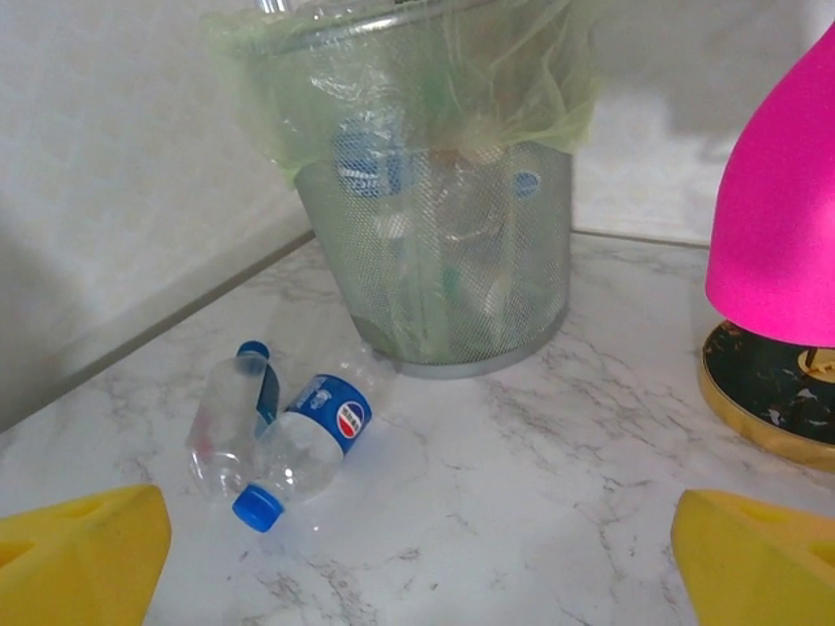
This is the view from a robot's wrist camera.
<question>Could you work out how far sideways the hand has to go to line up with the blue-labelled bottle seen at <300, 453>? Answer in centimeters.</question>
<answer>8.4 left</answer>
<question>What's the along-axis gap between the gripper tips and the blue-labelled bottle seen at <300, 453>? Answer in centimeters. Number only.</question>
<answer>21.6</answer>
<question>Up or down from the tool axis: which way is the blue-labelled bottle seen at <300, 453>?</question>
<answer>down</answer>
